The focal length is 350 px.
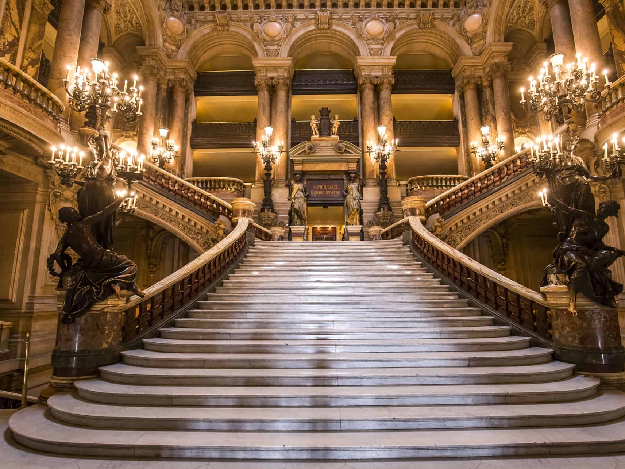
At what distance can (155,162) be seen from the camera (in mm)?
15953

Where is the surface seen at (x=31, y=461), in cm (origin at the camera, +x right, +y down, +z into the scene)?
(-245, 198, 318)

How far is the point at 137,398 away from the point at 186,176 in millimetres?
15155

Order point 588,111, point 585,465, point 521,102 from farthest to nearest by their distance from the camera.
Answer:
point 588,111
point 521,102
point 585,465

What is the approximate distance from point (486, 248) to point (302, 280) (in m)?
10.1

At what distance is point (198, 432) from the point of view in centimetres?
346

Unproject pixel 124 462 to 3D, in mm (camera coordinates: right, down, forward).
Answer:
(-1626, 1981, 3140)

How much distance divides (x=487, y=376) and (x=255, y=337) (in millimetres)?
3147

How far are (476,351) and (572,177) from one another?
276 centimetres

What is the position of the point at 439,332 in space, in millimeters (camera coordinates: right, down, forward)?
(1903, 1471, 5233)

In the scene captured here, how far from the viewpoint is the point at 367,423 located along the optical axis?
135 inches

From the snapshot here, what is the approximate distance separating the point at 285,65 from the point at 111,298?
628 inches

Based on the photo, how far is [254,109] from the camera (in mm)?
21679

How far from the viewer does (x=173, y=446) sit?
318 centimetres

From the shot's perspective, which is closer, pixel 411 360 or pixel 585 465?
pixel 585 465

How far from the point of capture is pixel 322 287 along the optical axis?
716 centimetres

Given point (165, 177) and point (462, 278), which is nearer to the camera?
point (462, 278)

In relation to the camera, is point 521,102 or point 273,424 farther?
point 521,102

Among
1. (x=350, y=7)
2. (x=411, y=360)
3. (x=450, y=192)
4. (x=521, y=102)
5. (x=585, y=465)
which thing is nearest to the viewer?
(x=585, y=465)

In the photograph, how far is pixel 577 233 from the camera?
467cm

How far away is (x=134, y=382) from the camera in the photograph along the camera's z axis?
4294 millimetres

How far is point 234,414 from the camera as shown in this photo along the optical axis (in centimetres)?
360

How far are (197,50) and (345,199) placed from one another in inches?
466
